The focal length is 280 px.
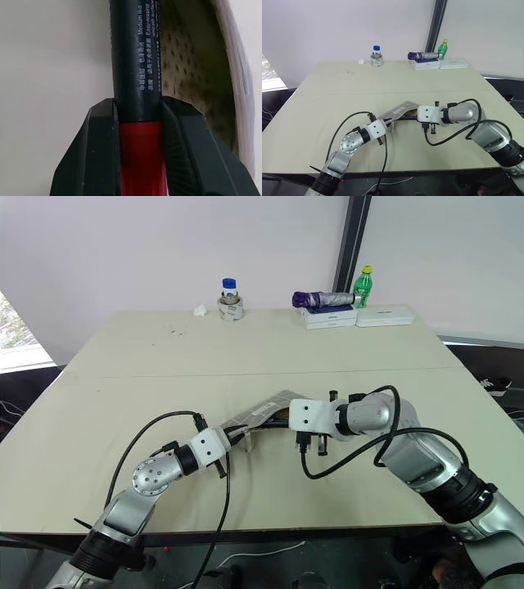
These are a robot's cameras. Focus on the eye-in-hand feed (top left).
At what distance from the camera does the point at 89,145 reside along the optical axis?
6.9 centimetres

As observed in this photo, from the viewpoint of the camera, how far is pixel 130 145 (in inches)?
3.55

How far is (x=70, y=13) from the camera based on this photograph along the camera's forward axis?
0.145 m

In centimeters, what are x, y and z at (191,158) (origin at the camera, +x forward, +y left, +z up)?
(6.7, -1.4, -1.4)

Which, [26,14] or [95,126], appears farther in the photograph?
[26,14]

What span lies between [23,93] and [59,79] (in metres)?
0.020

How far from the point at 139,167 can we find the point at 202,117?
0.085 ft

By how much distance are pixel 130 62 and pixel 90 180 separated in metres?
0.042

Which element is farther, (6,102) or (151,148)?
(6,102)

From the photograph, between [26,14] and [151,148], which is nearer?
[151,148]

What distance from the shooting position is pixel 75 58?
0.147m

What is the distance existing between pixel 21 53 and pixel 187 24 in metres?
0.078

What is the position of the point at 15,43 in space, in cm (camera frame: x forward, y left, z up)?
(12.9, 5.5, 2.6)

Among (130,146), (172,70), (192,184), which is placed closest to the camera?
(192,184)

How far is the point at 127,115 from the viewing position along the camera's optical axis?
9.1cm

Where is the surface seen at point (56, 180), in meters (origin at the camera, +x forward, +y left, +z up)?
(0.063, 0.017, -0.019)

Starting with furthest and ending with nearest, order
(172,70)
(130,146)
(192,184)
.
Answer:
(172,70), (130,146), (192,184)

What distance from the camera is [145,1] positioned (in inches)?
3.62

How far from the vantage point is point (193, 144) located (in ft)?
0.230

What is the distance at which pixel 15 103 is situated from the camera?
0.424 feet

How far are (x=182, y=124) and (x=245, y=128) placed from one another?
3.8cm

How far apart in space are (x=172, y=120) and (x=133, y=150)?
0.055ft

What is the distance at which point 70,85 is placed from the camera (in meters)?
0.145
